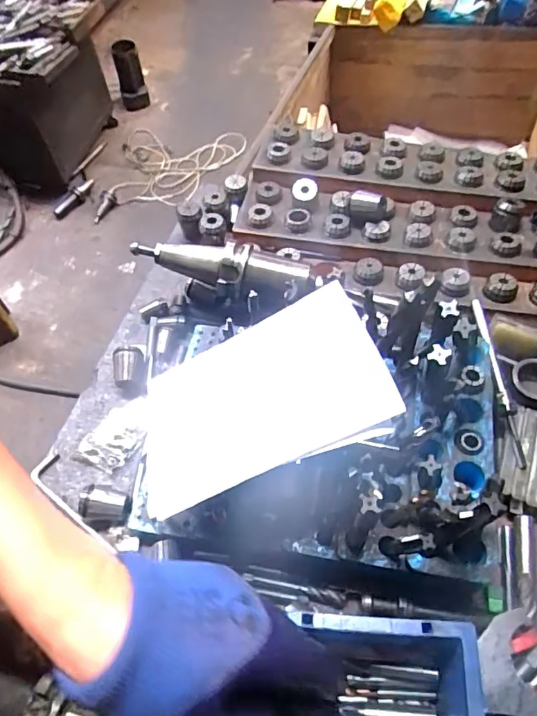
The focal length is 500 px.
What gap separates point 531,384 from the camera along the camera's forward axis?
1.665 feet

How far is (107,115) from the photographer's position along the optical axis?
2146mm

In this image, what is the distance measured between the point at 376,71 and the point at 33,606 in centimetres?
143.3

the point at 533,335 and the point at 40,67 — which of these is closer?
the point at 533,335

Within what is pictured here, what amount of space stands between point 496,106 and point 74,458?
133.2 centimetres

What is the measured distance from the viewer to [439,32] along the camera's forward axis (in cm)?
125.3

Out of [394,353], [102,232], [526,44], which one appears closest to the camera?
[394,353]

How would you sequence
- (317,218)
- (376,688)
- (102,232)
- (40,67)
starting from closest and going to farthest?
(376,688) → (317,218) → (40,67) → (102,232)

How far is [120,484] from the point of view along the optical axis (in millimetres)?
475

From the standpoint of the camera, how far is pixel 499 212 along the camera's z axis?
0.567 metres

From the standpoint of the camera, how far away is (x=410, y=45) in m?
1.282

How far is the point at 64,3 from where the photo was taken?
1.707 metres

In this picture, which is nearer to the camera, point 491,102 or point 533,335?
point 533,335

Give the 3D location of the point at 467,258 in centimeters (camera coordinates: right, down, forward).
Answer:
(21.2, -10.4, 54.8)

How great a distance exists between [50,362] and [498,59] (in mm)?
1421

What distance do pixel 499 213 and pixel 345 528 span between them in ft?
1.283

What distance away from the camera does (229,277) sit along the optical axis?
519 mm

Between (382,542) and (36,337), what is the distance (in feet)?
4.714

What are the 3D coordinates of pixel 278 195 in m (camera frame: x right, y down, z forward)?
(0.012, -0.191, 0.613)

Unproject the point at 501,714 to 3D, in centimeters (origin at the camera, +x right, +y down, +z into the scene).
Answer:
(16.7, 25.5, 34.5)

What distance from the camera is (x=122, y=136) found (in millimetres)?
2174

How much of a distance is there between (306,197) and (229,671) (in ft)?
1.642

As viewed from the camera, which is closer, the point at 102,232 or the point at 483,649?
the point at 483,649
